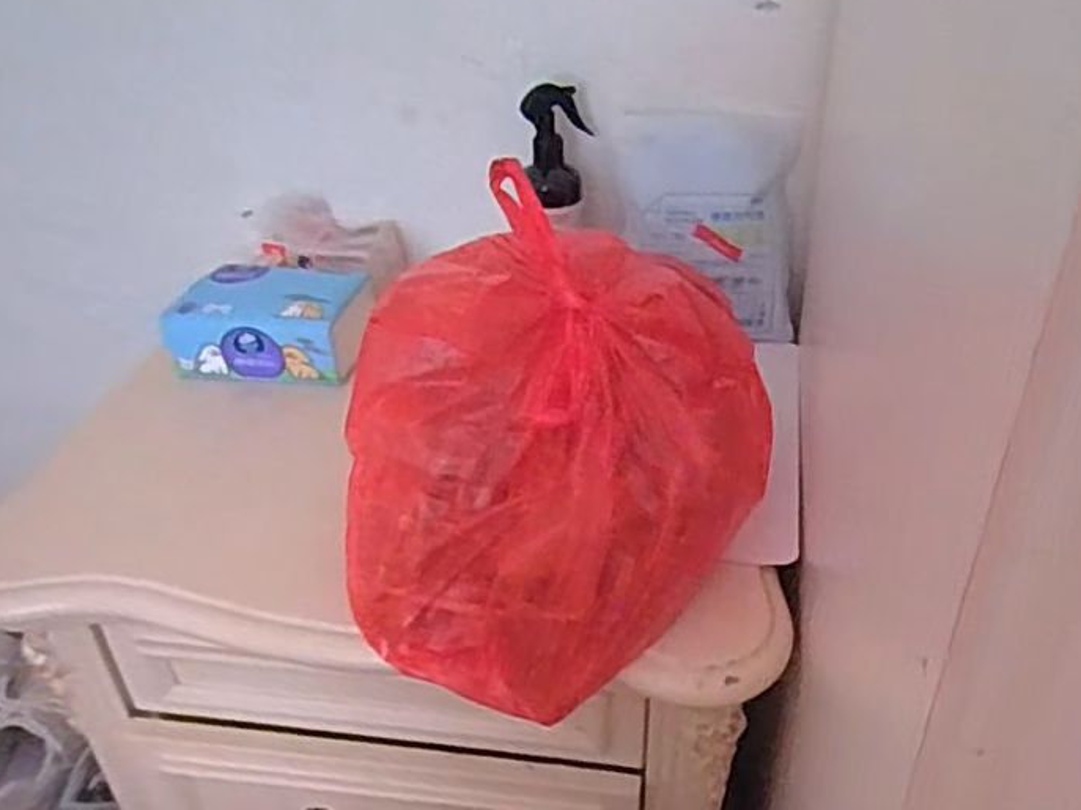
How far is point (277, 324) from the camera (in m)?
0.72
